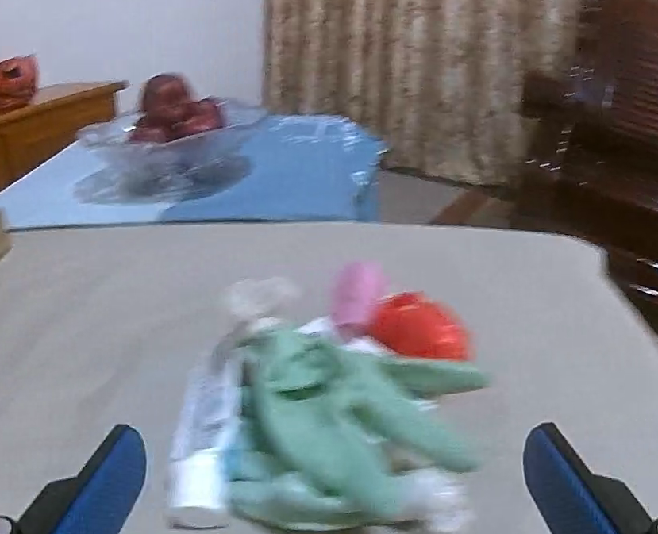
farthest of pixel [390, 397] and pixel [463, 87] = pixel [463, 87]
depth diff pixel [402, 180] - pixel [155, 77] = 1.6 m
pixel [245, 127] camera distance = 0.6 m
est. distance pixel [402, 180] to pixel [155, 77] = 1.7 m
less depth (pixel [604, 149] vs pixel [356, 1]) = pixel [604, 149]
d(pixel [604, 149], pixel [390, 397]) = 1.7 m
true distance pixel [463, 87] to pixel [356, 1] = 0.7 m
